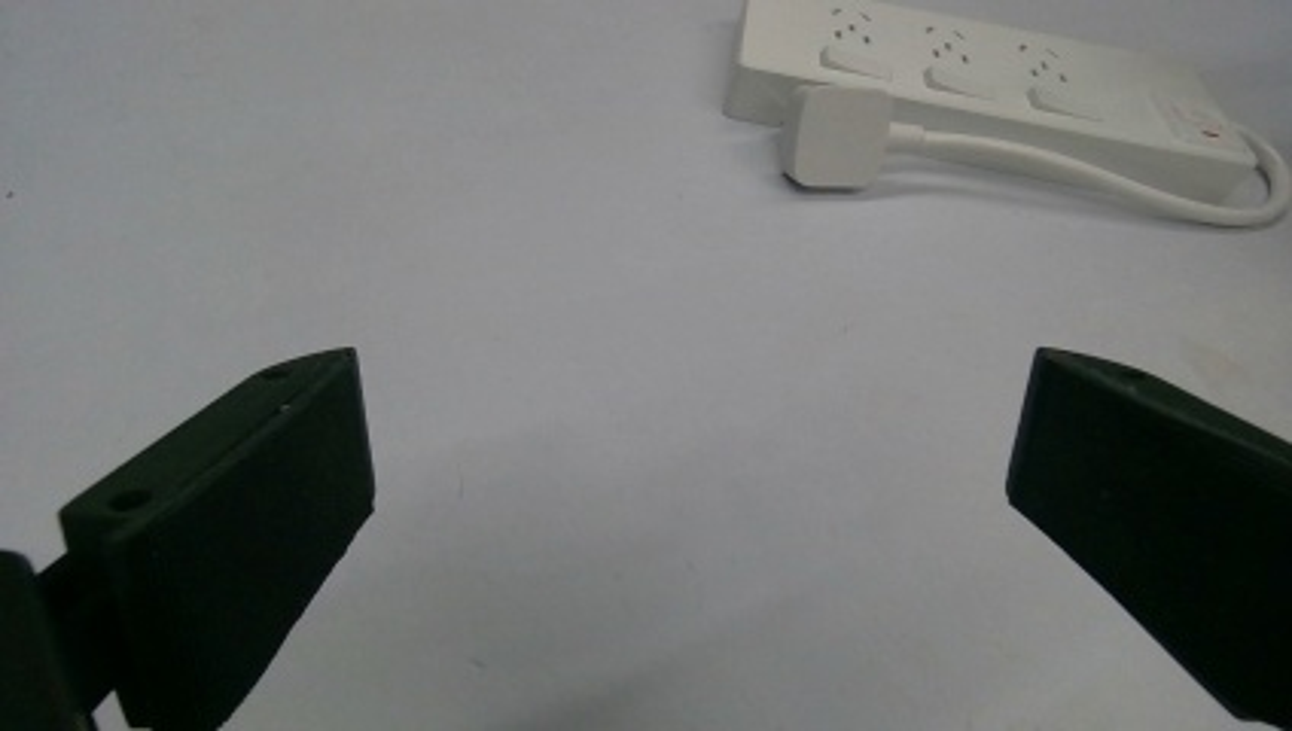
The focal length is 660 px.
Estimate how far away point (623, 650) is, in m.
0.146
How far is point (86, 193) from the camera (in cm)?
21.2
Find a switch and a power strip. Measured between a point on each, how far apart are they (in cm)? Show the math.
Switch: pixel (842, 59), depth ≈ 27.5 cm
Power strip: pixel (1101, 105), depth ≈ 27.9 cm
Gap in the image plane ≈ 11.3 cm
Depth gap = 27.9 − 27.5 = 0.4 cm
Total distance = √(gap in the image plane² + depth gap²) = √(11.3² + 0.4²) = 11.3 cm
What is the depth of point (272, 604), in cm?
7.0
